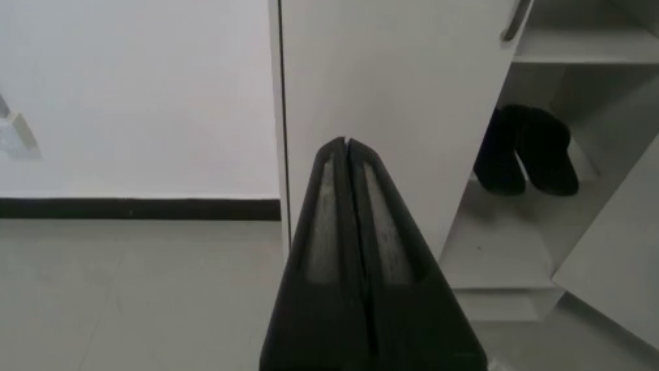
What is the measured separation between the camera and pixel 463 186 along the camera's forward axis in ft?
2.203

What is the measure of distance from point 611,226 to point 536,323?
1.220 ft

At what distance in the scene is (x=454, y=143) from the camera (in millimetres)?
609

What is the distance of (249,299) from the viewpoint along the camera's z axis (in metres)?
1.015

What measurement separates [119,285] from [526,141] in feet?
3.146

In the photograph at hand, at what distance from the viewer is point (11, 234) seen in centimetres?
108.5

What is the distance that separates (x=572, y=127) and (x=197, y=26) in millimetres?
757

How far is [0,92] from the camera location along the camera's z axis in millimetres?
857

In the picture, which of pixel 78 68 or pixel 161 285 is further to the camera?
pixel 161 285

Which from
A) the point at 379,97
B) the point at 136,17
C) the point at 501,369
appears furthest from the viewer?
the point at 501,369

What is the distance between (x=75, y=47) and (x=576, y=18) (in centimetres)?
88.6

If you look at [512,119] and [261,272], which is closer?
[512,119]

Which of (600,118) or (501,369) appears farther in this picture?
(501,369)

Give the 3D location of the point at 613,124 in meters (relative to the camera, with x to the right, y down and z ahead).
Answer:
(0.482, -0.104, 0.741)

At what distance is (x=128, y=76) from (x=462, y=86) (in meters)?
0.664

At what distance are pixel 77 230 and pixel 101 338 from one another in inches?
12.61

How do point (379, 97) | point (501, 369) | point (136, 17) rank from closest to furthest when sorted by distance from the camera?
point (379, 97)
point (136, 17)
point (501, 369)

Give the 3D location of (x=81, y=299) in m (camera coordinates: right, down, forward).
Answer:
(-0.591, 0.271, 0.989)

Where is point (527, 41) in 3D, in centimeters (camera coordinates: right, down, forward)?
(27.3, -20.0, 59.4)

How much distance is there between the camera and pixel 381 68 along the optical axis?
0.509 m

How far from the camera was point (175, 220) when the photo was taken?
113.7 centimetres

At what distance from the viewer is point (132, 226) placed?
1120mm

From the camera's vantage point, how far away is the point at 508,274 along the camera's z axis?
922 millimetres
